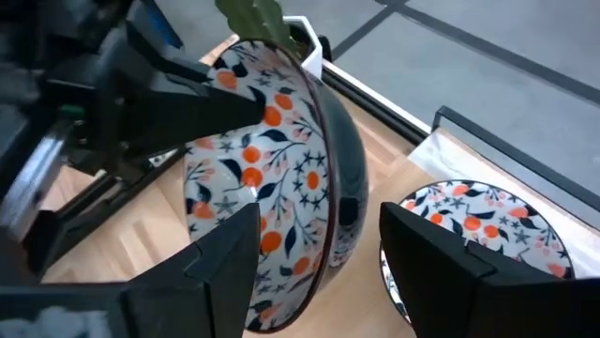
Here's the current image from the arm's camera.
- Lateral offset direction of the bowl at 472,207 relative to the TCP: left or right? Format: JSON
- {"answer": "right"}
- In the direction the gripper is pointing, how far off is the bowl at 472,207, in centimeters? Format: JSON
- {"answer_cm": 10.2}
